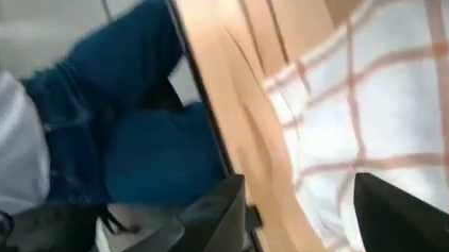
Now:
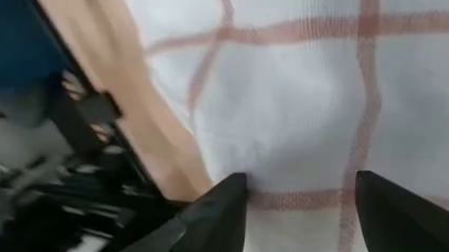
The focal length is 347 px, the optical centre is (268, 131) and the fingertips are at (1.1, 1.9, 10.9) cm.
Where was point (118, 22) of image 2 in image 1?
[277, 160]
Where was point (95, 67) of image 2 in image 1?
[250, 186]
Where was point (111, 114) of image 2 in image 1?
[254, 223]
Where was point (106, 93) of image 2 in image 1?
[254, 206]
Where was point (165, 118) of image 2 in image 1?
[299, 231]
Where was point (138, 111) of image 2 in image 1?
[277, 226]
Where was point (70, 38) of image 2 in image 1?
[237, 165]
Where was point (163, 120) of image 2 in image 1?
[297, 234]
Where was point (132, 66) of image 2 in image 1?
[279, 190]
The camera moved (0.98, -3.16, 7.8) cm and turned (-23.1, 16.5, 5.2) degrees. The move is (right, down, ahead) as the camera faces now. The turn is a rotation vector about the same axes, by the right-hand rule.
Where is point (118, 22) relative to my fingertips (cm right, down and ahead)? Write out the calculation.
Match in image 1: (277, 160)
Lens distortion: small
Corrected for the turn = (277, 160) rotated by (23.1, -16.5, -5.2) degrees = (167, 18)
Parallax in x = 167 - 118 = 49 px
Pixels from centre = 167 - 268 = -101 px
Depth = (focal length * move right - pixels from centre * move ahead) / parallax = (347 * 0.98 - (-101) * 7.8) / 49 = (340.06 - (-787.8)) / 49 = 1127.86 / 49 = 23.0 cm
Right of the camera = (x - centre x) * depth / focal length = (118 - 268) * 23.0 / 347 = -9.9 cm
Down from the camera = (y - centre y) * depth / focal length = (22 - 131) * 23.0 / 347 = -7.2 cm
From the fingertips = (right, down, depth) - fingertips = (-9.9, -7.2, 23.0) - (1.1, 1.9, 10.9) = (-11.0, -9.1, 12.1) cm
Between the fingers? no
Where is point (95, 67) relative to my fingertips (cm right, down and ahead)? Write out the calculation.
Match in image 1: (250, 186)
Lens distortion: small
Corrected for the turn = (250, 186) rotated by (23.1, -16.5, -5.2) degrees = (142, 49)
Parallax in x = 142 - 95 = 47 px
Pixels from centre = 142 - 268 = -126 px
Depth = (focal length * move right - pixels from centre * move ahead) / parallax = (347 * 0.98 - (-126) * 7.8) / 47 = (340.06 - (-982.8)) / 47 = 1322.86 / 47 = 28.1 cm
Right of the camera = (x - centre x) * depth / focal length = (95 - 268) * 28.1 / 347 = -14.0 cm
Down from the camera = (y - centre y) * depth / focal length = (67 - 131) * 28.1 / 347 = -5.2 cm
From the fingertips = (right, down, depth) - fingertips = (-14.0, -5.2, 28.1) - (1.1, 1.9, 10.9) = (-15.1, -7.1, 17.2) cm
Between the fingers? no
